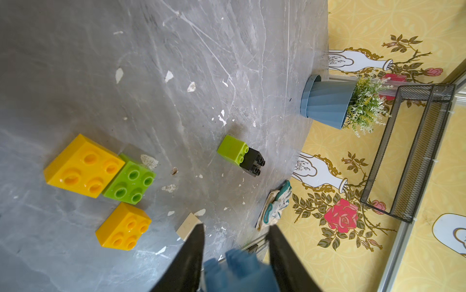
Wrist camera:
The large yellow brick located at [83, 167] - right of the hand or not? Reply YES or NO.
NO

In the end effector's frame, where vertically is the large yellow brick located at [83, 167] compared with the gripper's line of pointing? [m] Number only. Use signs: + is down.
-0.022

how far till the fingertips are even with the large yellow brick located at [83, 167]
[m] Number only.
0.032

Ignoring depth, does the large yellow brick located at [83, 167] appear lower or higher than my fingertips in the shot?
higher

